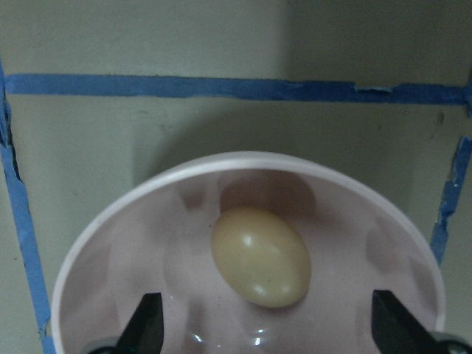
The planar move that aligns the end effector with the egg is 0 cm to the left and 2 cm up.
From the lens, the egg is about 16 cm away.
